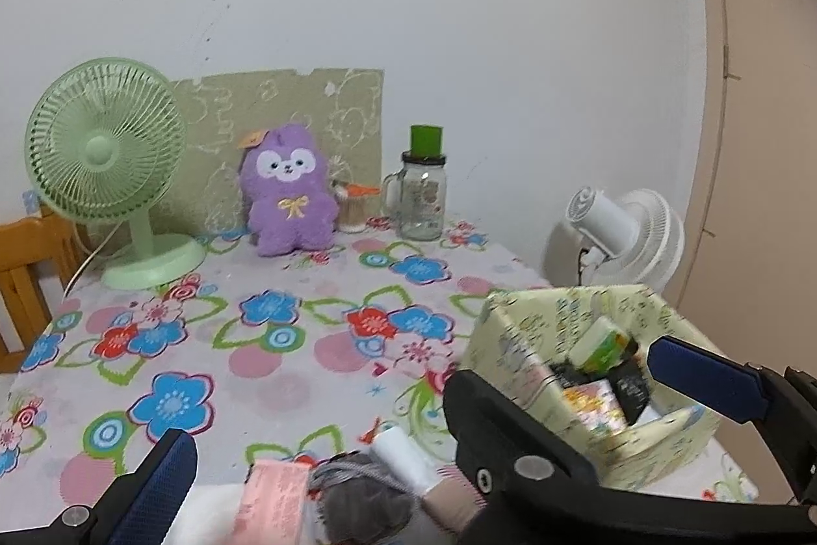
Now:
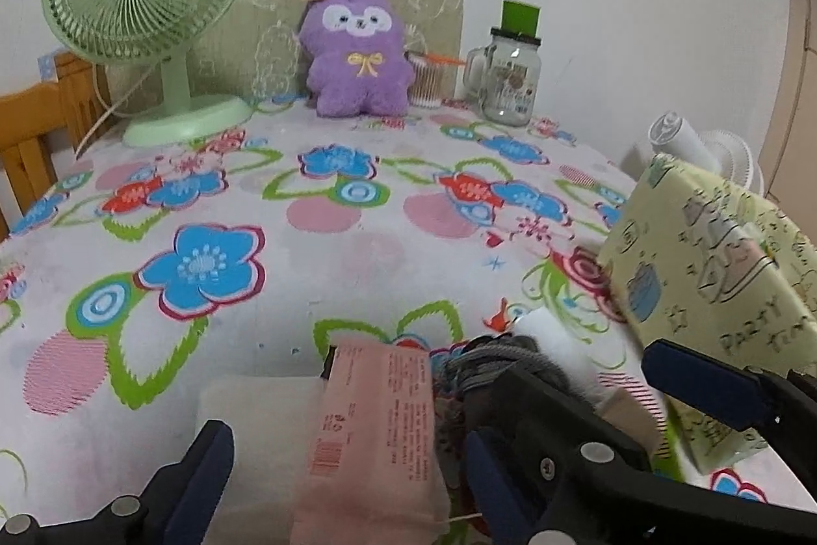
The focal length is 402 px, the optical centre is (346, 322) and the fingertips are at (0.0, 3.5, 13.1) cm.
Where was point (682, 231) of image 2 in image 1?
[499, 359]
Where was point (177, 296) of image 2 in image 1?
[157, 429]
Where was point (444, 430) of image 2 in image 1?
[317, 508]
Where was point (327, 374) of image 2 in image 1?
[247, 481]
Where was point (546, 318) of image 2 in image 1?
[396, 434]
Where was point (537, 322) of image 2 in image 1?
[389, 438]
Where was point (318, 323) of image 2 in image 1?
[248, 447]
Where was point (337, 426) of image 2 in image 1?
[247, 510]
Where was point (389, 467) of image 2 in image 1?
[272, 531]
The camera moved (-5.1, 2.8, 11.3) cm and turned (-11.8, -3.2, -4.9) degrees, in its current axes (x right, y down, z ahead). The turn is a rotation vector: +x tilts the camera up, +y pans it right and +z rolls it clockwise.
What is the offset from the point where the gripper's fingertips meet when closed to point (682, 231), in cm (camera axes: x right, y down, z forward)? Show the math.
In image 1: (499, 359)
Lens distortion: too large to triangulate
Depth by eye ≈ 14.9 cm
Right of the camera ≈ 17.4 cm
Down from the camera ≈ -4.7 cm
From the fingertips = (right, down, depth) - fingertips = (17.4, -4.7, 14.9) - (0.0, 3.5, 13.1) = (17.4, -8.2, 1.8) cm
Would closing now pinch that exact spot? no
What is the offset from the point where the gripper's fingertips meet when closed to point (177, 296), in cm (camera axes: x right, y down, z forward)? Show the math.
In image 1: (157, 429)
Lens distortion: too large to triangulate
Depth by eye ≈ 21.6 cm
Right of the camera ≈ -9.7 cm
Down from the camera ≈ -1.5 cm
From the fingertips = (right, down, depth) - fingertips = (-9.7, -1.5, 21.6) - (0.0, 3.5, 13.1) = (-9.7, -5.0, 8.5) cm
Would closing now pinch that exact spot? no
